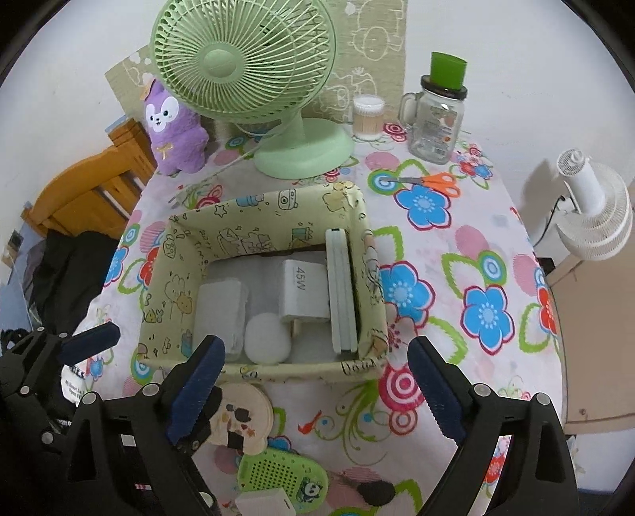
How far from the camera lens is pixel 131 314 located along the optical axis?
0.28 metres

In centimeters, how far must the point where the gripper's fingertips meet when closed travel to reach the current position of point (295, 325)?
9.6

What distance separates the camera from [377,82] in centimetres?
34.1

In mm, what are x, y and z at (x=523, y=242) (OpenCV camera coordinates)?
(306, -43, 262)

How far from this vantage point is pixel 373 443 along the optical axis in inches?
7.41

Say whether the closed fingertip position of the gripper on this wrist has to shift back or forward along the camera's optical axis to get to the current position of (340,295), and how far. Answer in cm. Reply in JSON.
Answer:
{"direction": "forward", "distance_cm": 8.1}

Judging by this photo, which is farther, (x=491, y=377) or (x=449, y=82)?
(x=449, y=82)

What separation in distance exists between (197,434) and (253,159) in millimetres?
422

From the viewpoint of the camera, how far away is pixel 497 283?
9.55 inches

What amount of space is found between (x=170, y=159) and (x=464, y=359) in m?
0.55

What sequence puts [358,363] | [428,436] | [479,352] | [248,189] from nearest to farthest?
1. [358,363]
2. [428,436]
3. [479,352]
4. [248,189]

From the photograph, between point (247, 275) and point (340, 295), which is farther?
point (247, 275)

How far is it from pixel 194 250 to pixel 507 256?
0.40 m

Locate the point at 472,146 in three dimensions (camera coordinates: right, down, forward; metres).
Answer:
(0.312, -0.249, 0.364)

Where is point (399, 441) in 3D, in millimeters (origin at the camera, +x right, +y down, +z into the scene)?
(81, 165, 186)

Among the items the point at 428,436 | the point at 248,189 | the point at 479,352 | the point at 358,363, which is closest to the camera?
the point at 358,363

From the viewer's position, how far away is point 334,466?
0.18 meters

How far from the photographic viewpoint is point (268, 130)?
1.439 feet

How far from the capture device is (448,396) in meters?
0.07

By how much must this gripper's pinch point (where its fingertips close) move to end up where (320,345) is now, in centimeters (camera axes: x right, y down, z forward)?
(0.3, 3.5, 9.9)

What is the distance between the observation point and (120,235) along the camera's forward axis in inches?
27.32

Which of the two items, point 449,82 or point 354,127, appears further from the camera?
point 354,127

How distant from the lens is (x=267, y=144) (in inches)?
14.54

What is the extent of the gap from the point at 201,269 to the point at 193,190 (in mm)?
205

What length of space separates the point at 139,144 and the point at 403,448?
2.257ft

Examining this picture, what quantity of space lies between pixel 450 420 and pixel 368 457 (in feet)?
0.57

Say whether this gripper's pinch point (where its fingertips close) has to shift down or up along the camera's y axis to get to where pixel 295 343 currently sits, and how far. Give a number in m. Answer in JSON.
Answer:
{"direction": "down", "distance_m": 0.033}
